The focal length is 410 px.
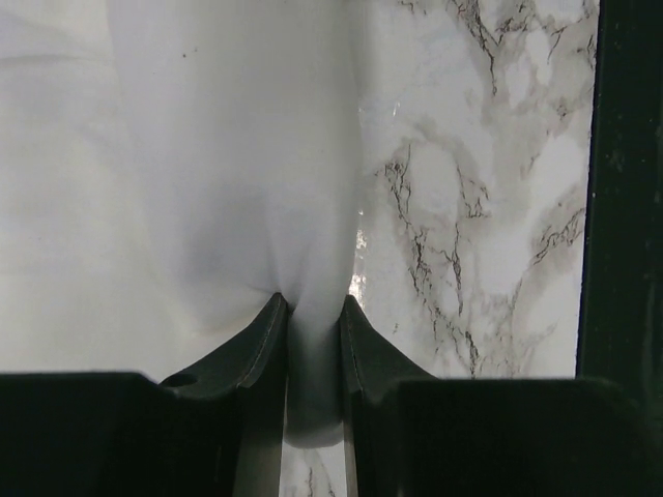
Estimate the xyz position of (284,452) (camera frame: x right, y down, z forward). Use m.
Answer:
(-0.012, 0.048, 0.098)

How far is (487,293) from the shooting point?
0.214 meters

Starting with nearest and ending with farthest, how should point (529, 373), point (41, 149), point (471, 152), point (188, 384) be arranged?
point (188, 384), point (41, 149), point (471, 152), point (529, 373)

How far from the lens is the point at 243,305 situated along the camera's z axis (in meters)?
0.177

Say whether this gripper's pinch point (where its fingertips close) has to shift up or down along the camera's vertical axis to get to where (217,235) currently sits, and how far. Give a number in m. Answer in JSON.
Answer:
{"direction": "up", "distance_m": 0.026}

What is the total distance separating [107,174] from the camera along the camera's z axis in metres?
0.165

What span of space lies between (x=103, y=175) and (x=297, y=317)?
0.344 feet

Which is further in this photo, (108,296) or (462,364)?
(462,364)

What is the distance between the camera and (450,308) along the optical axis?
20.9cm

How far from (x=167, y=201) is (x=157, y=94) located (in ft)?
0.139

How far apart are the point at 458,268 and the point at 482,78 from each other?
9.6 cm

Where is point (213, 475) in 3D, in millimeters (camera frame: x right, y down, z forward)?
(-16, 30, 55)

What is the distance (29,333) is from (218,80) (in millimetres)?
129

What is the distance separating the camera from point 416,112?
194 mm

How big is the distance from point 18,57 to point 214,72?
75mm

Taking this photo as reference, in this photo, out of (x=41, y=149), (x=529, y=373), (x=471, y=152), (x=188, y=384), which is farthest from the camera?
(x=529, y=373)

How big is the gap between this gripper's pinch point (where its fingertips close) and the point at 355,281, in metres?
0.050

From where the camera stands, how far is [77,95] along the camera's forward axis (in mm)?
160

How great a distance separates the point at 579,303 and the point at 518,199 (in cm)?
7.3

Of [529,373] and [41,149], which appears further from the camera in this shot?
[529,373]

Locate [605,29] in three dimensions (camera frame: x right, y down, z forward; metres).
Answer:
(0.144, -0.119, 0.213)

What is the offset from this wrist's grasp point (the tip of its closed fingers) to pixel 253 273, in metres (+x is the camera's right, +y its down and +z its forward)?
(-0.028, -0.010, 0.021)

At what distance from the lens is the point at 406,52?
0.190 m

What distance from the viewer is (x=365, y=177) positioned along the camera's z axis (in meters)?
0.191

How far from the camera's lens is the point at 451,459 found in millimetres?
29

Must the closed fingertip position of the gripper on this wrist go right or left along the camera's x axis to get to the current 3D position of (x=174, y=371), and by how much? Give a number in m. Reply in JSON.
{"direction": "left", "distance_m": 0.064}

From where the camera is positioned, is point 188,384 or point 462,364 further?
point 462,364
